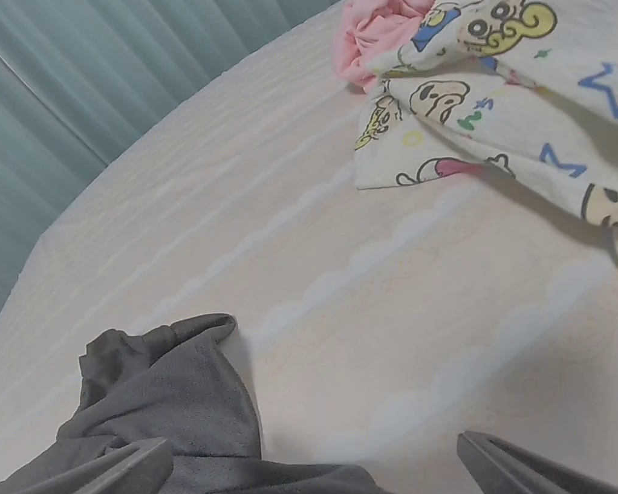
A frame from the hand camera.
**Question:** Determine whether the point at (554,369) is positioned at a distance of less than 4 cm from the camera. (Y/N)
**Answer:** N.

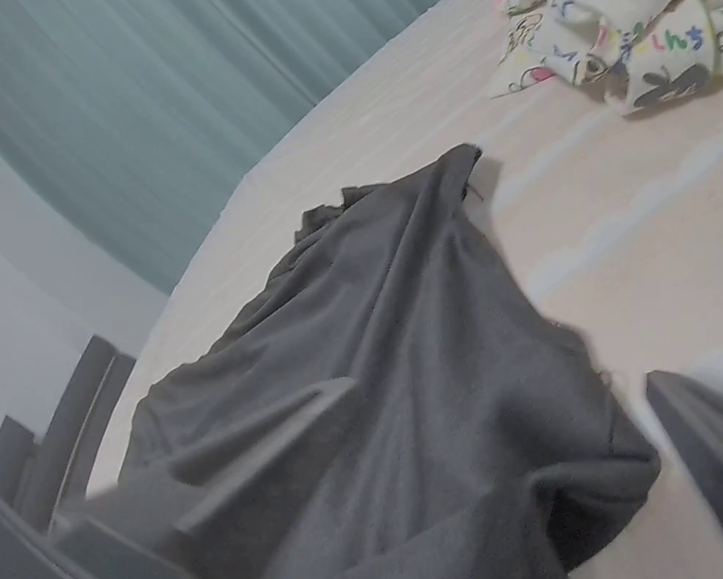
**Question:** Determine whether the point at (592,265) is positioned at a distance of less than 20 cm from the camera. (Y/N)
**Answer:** Y.

